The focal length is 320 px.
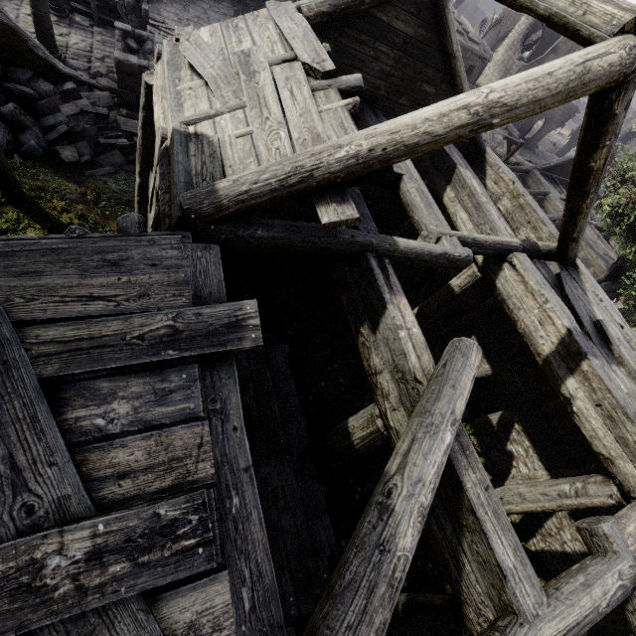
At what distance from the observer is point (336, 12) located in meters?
6.03

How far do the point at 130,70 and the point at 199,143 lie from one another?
999cm

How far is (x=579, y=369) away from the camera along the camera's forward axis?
5.71 meters

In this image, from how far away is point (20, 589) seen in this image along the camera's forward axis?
1783 millimetres

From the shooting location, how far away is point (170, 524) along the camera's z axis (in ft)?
6.89

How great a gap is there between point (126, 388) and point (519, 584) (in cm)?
392

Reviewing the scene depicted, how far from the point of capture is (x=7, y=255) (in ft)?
9.46

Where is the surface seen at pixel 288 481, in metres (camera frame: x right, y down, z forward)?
(-0.50, 2.80, 5.44)

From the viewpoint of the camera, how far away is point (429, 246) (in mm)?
5348

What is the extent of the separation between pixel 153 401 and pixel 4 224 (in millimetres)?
9266

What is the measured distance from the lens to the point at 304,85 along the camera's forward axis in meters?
4.47

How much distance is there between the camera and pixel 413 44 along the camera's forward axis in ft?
23.1

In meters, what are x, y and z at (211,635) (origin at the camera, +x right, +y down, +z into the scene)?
(-0.66, 1.95, 1.96)

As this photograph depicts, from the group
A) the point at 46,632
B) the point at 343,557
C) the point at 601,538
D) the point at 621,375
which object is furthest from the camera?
the point at 621,375

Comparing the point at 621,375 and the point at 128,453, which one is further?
the point at 621,375

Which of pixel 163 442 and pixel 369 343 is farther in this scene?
pixel 369 343

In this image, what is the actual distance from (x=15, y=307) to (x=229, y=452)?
7.02 feet

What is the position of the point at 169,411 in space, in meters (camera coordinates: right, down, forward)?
(-1.18, 0.75, 2.53)

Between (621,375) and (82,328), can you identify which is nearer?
(82,328)

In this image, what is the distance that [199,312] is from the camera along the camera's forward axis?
2.91 m

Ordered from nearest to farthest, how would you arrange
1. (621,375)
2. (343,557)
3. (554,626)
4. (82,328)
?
(343,557) → (82,328) → (554,626) → (621,375)

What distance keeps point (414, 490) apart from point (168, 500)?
1859 millimetres

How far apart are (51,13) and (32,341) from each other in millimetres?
19703
